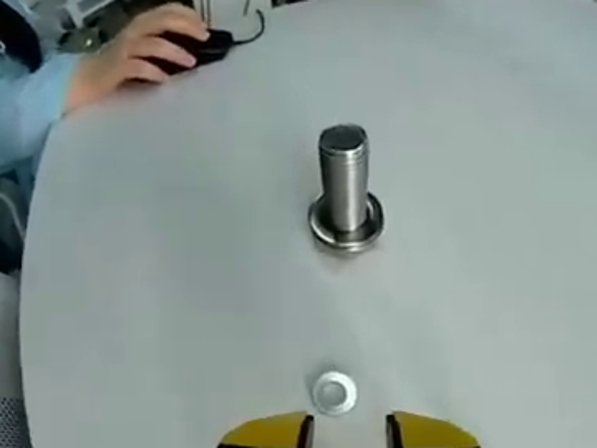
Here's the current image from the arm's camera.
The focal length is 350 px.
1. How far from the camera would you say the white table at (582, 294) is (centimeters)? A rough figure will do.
16 centimeters.
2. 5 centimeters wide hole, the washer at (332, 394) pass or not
Yes.
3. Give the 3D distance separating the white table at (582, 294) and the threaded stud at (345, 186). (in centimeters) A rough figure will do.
I'd say 14 centimeters.
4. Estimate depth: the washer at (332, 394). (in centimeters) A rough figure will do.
Roughly 15 centimeters from the viewpoint.
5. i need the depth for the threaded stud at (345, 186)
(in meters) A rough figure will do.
The camera is 0.14 meters from the threaded stud at (345, 186).
